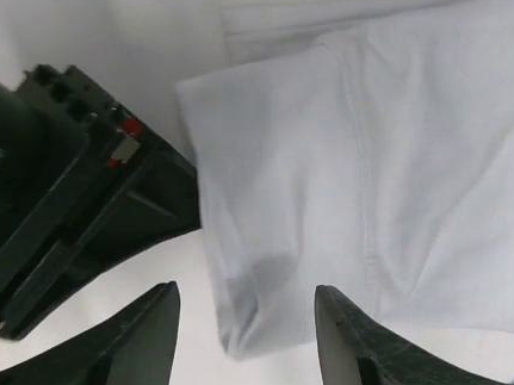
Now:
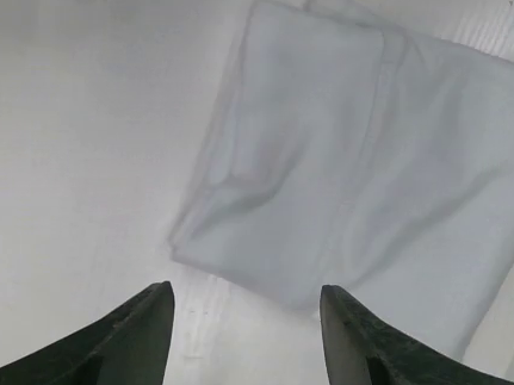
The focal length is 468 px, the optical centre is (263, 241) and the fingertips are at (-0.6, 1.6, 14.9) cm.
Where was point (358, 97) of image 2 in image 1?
[332, 121]
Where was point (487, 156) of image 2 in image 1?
[495, 114]
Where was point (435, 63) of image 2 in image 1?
[395, 52]
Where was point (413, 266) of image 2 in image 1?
[459, 252]
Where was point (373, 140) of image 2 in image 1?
[367, 153]
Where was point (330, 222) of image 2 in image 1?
[362, 248]
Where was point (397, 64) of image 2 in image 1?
[359, 76]
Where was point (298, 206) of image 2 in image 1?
[325, 249]
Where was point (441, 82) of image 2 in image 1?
[411, 63]
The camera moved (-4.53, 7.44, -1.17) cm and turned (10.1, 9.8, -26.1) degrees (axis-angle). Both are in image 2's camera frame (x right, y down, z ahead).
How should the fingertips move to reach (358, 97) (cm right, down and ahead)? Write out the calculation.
Same point in image 1: (332, 121)
Lens distortion: small
Corrected for the turn = (332, 121) rotated by (-10.1, -9.8, 26.1) degrees = (279, 228)
Disparity in y = 228 - 97 = 131 px
Pixels from centre = 228 - 241 = -13 px
Depth = (focal length * move down - pixels from centre * move ahead) / disparity = (468 * 7.44 - (-13) * (-1.17)) / 131 = (3481.92 - 15.21) / 131 = 3466.71 / 131 = 26.5 cm
Right of the camera = (x - centre x) * depth / focal length = (358 - 263) * 26.5 / 468 = 5.4 cm
Down from the camera = (y - centre y) * depth / focal length = (97 - 241) * 26.5 / 468 = -8.2 cm
From the fingertips = (right, down, depth) - fingertips = (5.4, -8.2, 26.5) - (-0.6, 1.6, 14.9) = (6.0, -9.8, 11.6) cm
Is that point where the fingertips would close? no
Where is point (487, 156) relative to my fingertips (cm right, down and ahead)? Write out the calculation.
Same point in image 1: (495, 114)
Lens distortion: small
Corrected for the turn = (495, 114) rotated by (-10.1, -9.8, 26.1) degrees = (413, 290)
Disparity in y = 290 - 156 = 134 px
Pixels from centre = 290 - 241 = 49 px
Depth = (focal length * move down - pixels from centre * move ahead) / disparity = (468 * 7.44 - 49 * (-1.17)) / 134 = (3481.92 - (-57.33)) / 134 = 3539.25 / 134 = 26.4 cm
Right of the camera = (x - centre x) * depth / focal length = (487 - 263) * 26.4 / 468 = 12.6 cm
Down from the camera = (y - centre y) * depth / focal length = (156 - 241) * 26.4 / 468 = -4.8 cm
From the fingertips = (right, down, depth) - fingertips = (12.6, -4.8, 26.4) - (-0.6, 1.6, 14.9) = (13.2, -6.4, 11.5) cm
Is that point where the fingertips would close? no
